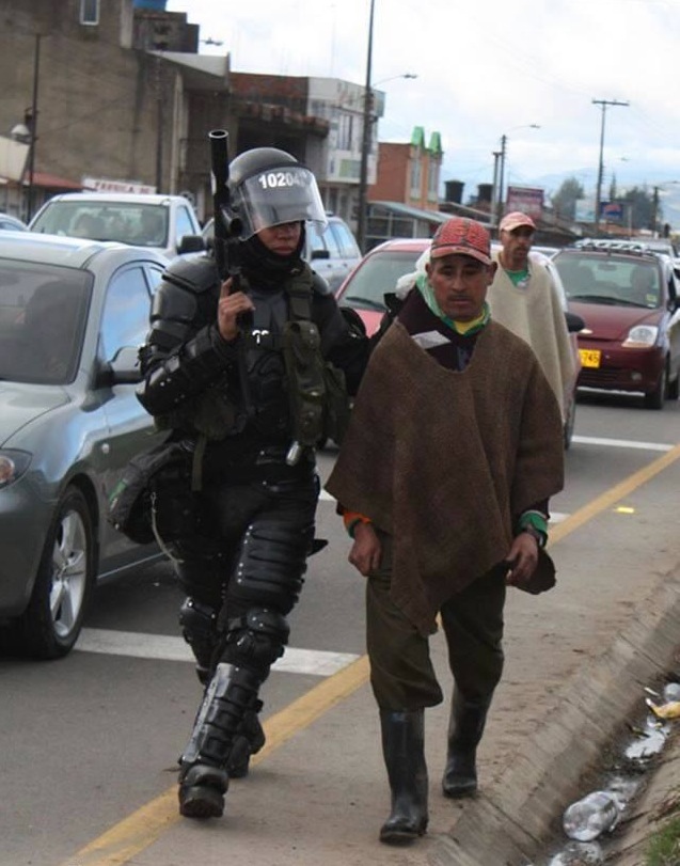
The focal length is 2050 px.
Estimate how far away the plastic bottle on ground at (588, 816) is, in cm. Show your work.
Edge pixels: (564, 833), (618, 801)
True size ≈ 20.6 cm
Size in pixels = √((618 - 564)² + (833 - 801)²) = 63 px
Depth = focal length · true size / size in pixels = 2050 · 20.6 / 63 = 670.3 cm
